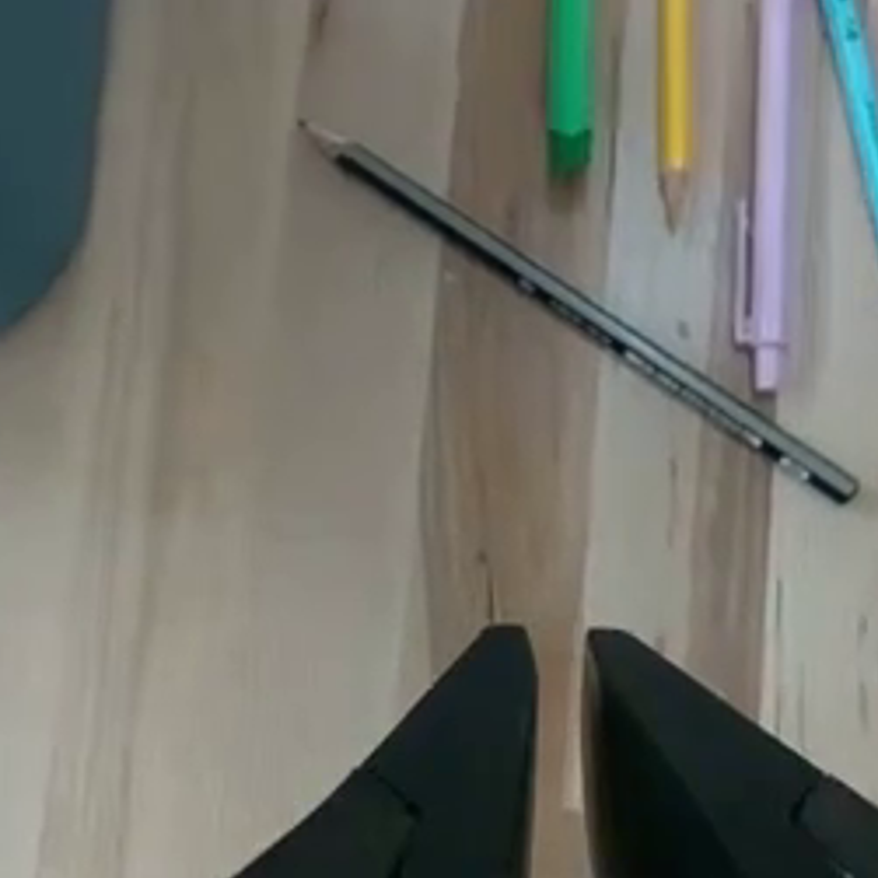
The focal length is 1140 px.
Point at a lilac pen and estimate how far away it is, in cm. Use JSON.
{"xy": [774, 134], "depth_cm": 29.0}
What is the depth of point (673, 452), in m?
0.285
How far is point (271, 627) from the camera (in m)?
0.291
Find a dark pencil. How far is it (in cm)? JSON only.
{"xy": [589, 323], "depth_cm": 29.0}
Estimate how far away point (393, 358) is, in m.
0.297
